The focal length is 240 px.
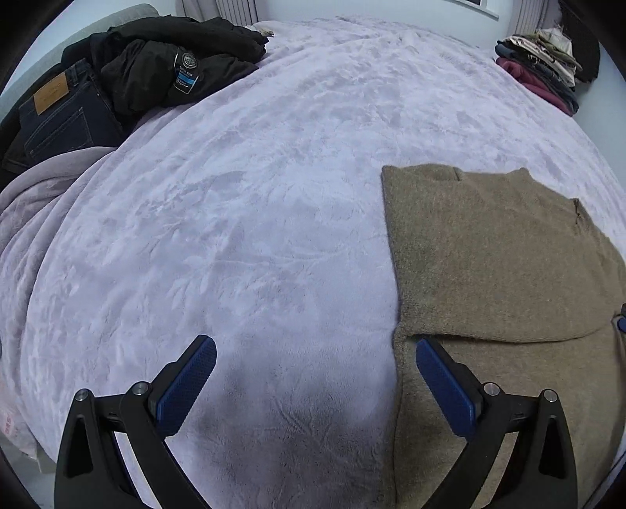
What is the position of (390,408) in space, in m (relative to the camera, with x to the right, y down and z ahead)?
(0.045, 0.086, 0.122)

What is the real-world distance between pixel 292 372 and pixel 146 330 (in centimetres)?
12.1

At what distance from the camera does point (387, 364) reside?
0.437ft

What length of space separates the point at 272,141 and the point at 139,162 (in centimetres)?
20.2

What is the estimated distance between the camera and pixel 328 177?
7.83 inches

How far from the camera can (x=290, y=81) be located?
291 mm

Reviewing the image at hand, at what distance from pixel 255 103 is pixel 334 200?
0.212m

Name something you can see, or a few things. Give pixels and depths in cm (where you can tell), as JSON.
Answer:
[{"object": "black jacket", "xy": [172, 59]}, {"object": "lilac fleece bed cover", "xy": [254, 204], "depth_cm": 19.3}, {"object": "brown knit sweater", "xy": [497, 251], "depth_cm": 15.8}]

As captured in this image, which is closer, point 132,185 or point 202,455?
point 202,455

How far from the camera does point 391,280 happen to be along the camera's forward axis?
0.156 metres

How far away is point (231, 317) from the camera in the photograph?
15.2 cm

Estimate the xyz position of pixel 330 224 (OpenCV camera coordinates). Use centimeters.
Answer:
(1.2, -2.9, 17.7)

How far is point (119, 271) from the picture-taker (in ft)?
0.576

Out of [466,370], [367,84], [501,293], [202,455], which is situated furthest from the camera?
[367,84]

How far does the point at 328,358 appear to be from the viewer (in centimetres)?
13.7

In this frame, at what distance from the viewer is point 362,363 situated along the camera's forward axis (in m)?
0.135

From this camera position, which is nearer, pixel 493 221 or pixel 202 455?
pixel 202 455

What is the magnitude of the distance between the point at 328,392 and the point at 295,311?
5.5 centimetres
